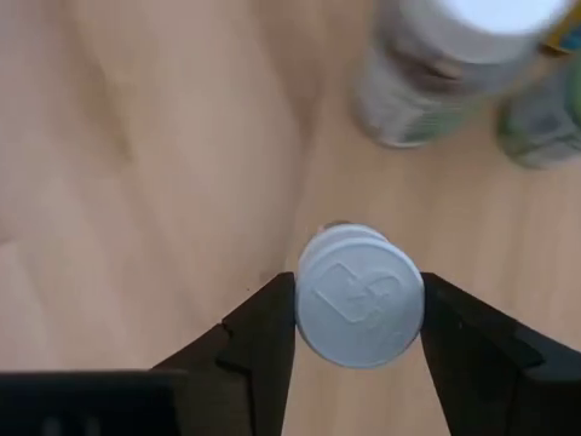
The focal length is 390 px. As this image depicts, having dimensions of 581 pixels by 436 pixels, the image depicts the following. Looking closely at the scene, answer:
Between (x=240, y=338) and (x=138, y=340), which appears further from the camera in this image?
(x=138, y=340)

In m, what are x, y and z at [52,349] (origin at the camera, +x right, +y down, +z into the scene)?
(-0.152, 0.085, 0.264)

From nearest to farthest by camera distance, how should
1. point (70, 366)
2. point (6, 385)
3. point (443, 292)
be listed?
point (6, 385)
point (443, 292)
point (70, 366)

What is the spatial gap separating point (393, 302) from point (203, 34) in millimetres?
251

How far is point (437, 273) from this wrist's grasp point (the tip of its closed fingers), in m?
0.130

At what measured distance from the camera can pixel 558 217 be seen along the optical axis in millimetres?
221

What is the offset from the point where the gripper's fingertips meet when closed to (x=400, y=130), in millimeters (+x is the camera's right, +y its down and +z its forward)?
(35, -63, 85)

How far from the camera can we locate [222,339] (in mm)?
68

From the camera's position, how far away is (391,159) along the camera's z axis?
22.4 cm

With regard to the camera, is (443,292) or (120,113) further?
(120,113)

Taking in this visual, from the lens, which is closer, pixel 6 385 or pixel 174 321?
pixel 6 385

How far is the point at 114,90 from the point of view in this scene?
0.276 metres

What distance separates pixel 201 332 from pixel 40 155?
0.521 feet

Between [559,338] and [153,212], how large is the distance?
266 millimetres

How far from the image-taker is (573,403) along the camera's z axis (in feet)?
0.149

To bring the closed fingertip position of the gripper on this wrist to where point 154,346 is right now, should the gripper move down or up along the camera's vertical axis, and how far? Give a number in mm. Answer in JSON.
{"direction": "down", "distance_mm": 65}

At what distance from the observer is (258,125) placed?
0.894 ft

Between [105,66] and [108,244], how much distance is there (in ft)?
0.398

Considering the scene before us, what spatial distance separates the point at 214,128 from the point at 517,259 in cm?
21.0

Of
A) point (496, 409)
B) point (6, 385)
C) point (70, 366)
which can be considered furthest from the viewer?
point (70, 366)

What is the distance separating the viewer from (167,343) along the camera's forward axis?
0.262 m

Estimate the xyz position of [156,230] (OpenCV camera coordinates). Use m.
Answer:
(-0.088, 0.008, 0.268)

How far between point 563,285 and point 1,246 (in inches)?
13.91

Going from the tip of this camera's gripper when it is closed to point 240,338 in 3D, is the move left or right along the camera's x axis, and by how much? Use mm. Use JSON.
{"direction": "left", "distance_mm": 29}

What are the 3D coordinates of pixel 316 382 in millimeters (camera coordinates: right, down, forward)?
(15, 91, 215)

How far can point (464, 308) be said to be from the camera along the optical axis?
0.079 metres

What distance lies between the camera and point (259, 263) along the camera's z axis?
0.265 meters
